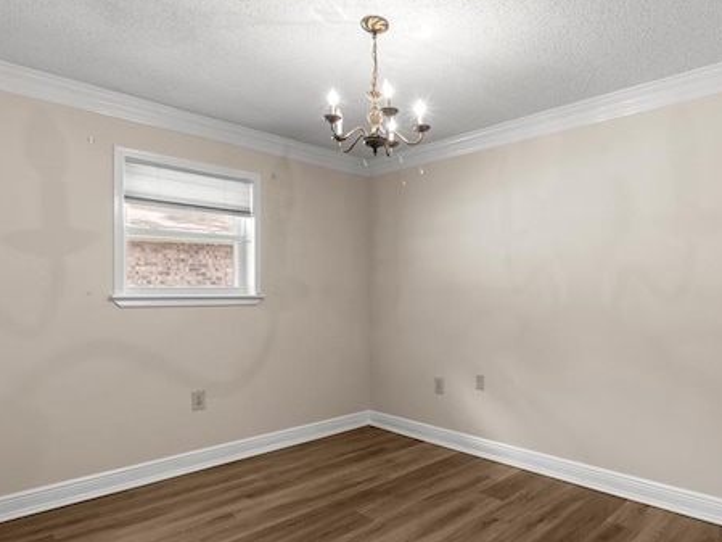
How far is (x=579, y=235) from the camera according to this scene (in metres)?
3.28

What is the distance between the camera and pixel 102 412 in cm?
333

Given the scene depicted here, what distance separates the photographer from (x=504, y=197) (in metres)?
3.74

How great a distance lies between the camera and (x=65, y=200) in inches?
127

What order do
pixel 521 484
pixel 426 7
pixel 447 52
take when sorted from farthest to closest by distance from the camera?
pixel 521 484, pixel 447 52, pixel 426 7

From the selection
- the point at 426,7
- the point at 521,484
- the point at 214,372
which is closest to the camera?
the point at 426,7

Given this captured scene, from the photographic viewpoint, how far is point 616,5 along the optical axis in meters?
2.14

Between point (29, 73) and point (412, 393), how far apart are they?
11.3ft

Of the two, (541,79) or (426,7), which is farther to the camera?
(541,79)

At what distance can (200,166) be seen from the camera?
3.80m

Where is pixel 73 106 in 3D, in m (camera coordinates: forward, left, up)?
(3.26, 1.72, 0.99)

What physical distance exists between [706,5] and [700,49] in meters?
0.44

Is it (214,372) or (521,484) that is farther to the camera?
(214,372)

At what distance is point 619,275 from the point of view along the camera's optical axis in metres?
3.06

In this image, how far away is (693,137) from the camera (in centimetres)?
275

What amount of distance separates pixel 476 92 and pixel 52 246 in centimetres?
272

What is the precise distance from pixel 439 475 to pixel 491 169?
228 cm

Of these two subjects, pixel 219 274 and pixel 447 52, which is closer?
pixel 447 52

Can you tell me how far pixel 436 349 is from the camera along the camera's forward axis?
420 cm

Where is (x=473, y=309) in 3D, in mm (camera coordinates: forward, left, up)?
(3934, -902, -306)

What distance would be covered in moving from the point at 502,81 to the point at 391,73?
670 millimetres

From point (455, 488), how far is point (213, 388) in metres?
1.88

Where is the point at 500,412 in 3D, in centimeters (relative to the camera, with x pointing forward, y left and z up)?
(369, -106, -106)
